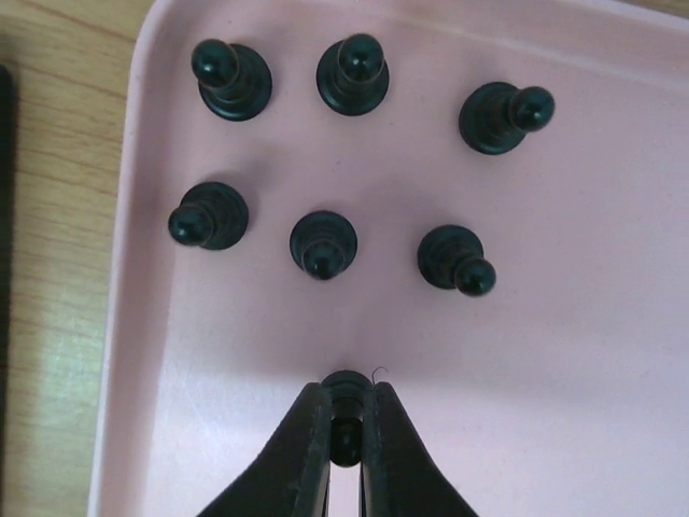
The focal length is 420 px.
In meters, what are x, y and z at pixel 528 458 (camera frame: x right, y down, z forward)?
(0.051, 0.056, 0.118)

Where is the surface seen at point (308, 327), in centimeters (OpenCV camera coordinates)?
(-0.9, 1.8, 10.6)

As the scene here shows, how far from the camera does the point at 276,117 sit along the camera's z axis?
0.309 ft

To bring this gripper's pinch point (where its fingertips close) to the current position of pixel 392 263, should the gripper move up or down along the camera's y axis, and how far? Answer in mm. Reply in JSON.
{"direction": "up", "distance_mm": 32}

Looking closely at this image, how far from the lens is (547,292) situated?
4.21 inches

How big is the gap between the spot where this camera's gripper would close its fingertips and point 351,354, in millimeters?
16

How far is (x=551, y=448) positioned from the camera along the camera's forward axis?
11.7cm

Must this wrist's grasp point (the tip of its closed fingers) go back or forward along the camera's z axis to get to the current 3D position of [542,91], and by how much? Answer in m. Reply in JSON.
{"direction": "back", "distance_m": 0.020}

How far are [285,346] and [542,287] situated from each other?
6.7cm

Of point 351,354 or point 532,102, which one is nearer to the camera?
point 532,102

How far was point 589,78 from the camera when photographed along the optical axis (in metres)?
0.096

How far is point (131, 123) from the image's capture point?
0.271ft

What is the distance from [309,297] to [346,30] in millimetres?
61

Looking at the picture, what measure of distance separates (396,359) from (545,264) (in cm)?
4.4

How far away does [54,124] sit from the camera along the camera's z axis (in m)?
0.095

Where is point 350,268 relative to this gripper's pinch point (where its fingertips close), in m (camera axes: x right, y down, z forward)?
(0.000, -0.031, 0.008)

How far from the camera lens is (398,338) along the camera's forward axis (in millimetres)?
108

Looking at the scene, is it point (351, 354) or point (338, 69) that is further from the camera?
point (351, 354)

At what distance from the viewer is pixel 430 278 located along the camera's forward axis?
0.323 feet

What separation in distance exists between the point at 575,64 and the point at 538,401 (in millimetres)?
85

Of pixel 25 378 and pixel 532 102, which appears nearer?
pixel 532 102

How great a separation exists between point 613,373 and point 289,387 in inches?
3.43

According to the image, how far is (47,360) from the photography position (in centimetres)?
10.8

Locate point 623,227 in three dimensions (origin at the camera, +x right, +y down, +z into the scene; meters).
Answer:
(0.069, -0.007, 0.104)

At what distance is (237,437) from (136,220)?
2.45 inches
